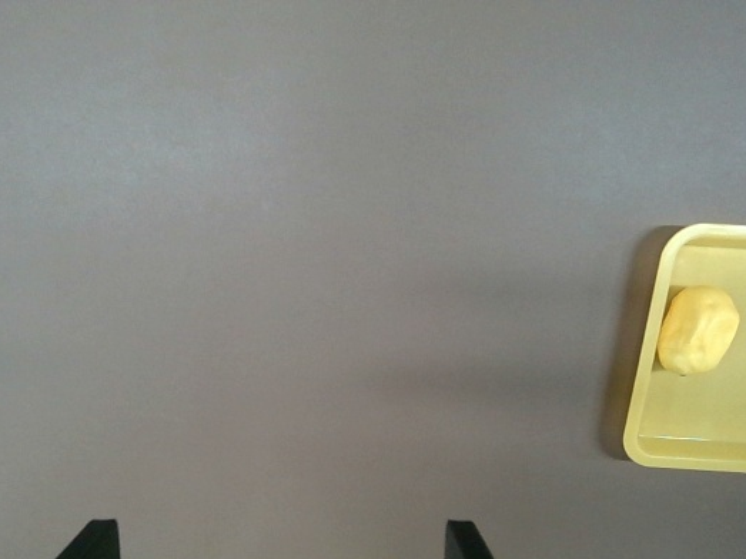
Input: Give me a length estimate for the potato at (696,328).
Output: 9.1 cm
Input: Need depth of the tray at (715,445) from the camera.
Output: 60.4 cm
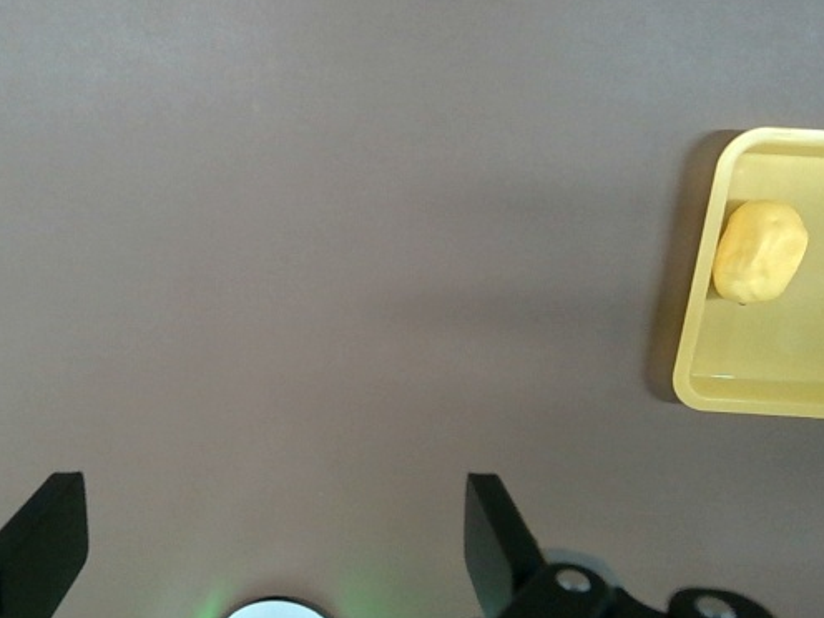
Input: Need depth of the potato at (758,251) from the camera.
Output: 53.2 cm
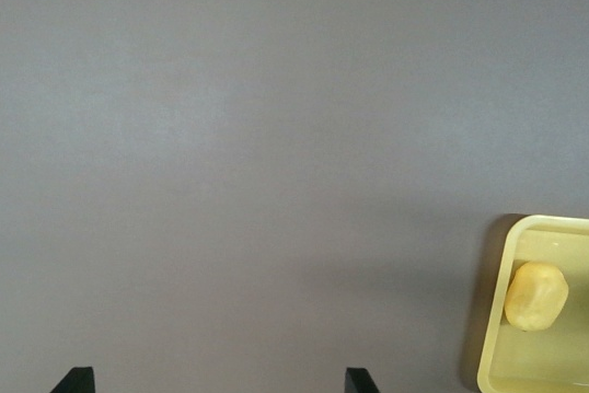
Input: Need depth of the potato at (535,296) from the camera.
Output: 52.1 cm
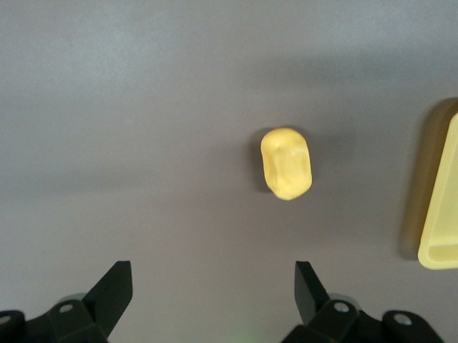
Input: Need depth of the tray at (438,215) from the camera.
Output: 39.8 cm
